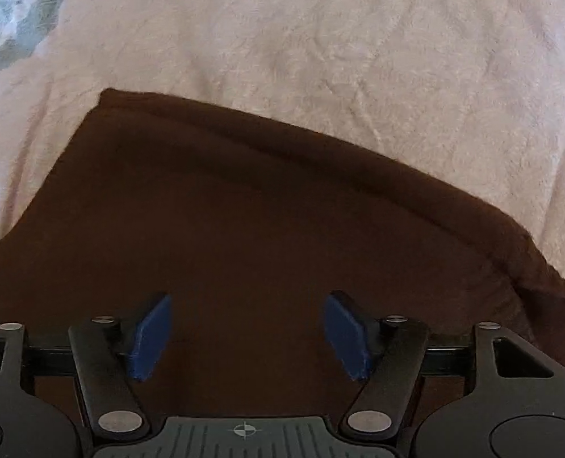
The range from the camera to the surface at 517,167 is 20 cm.
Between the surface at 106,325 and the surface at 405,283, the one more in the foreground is the surface at 106,325.
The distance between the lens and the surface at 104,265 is 20 cm.
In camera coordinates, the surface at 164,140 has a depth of 21 cm.
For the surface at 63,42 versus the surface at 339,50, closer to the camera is the surface at 339,50.
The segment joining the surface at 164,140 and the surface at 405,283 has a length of 14 cm.
